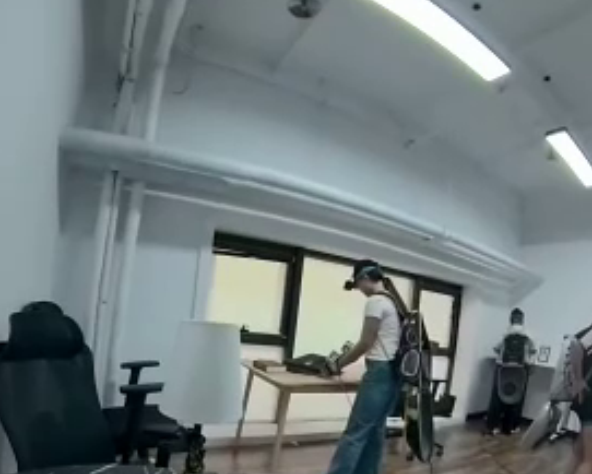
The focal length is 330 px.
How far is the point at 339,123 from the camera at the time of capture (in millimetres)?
3351

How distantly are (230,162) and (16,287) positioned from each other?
1.533 metres

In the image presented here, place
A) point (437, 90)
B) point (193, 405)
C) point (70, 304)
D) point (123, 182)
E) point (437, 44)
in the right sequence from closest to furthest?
point (193, 405)
point (70, 304)
point (123, 182)
point (437, 44)
point (437, 90)

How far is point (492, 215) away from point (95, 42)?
198.32 inches

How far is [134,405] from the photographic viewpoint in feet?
4.209

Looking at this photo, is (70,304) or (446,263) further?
(446,263)

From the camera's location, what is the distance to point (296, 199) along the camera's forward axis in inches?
104.41

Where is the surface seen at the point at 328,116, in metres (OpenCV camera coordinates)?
(0.333, -1.167, 3.291)

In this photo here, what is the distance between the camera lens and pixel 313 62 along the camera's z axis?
3.050 meters

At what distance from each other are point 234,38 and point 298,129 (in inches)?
38.00

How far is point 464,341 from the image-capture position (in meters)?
4.379

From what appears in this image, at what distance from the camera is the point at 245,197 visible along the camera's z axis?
261.2 centimetres

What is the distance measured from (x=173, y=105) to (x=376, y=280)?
6.521 ft

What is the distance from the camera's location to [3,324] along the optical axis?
3.307 ft

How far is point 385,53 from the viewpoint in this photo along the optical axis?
2.884 metres

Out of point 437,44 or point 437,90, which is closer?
point 437,44

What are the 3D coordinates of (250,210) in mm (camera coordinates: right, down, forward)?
(-380, -227, 2808)

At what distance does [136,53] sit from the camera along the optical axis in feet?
6.496

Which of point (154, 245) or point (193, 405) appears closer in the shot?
point (193, 405)

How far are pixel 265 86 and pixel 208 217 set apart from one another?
1.309m

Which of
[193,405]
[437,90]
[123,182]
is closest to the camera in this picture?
[193,405]

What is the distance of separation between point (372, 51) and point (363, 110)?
75.7cm

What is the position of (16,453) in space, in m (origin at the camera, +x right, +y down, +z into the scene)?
(-0.889, 0.667, 0.661)
